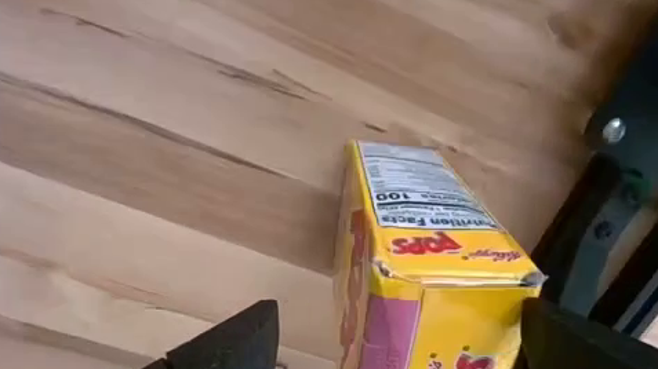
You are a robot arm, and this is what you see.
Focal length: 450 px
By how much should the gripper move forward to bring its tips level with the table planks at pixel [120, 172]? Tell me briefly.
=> 4.4 inches ahead.
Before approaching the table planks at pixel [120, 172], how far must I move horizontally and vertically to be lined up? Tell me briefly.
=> Correction is 4.9 inches left and 0.5 inches up.
